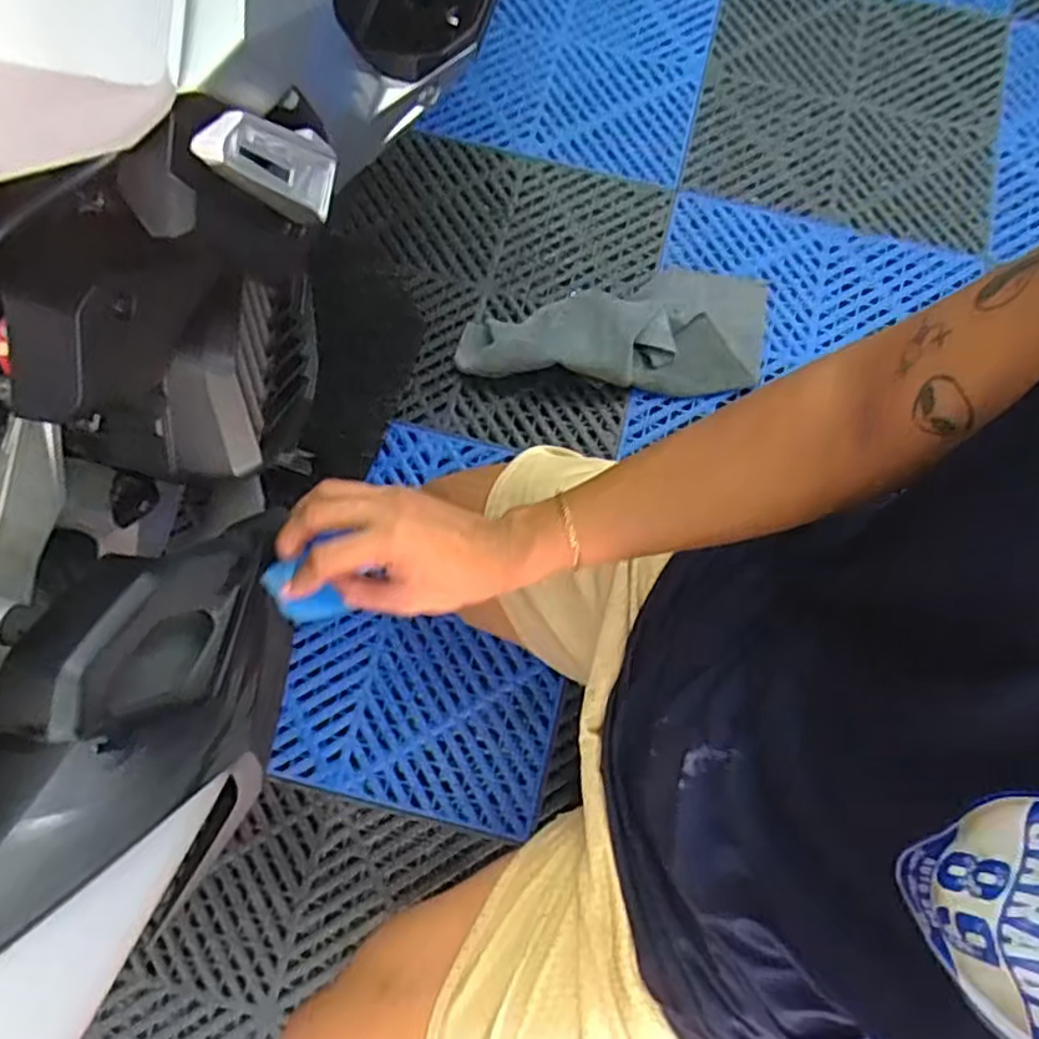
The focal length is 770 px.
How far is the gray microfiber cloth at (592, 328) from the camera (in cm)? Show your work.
Opposite edges: (465, 326), (763, 356)
Real size ≈ 35.0 cm
Apparent size = √((763 - 465)² + (356 - 326)²) = 300 px
Distance = focal length · real size / apparent size = 770 · 35.0 / 300 = 89.8 cm
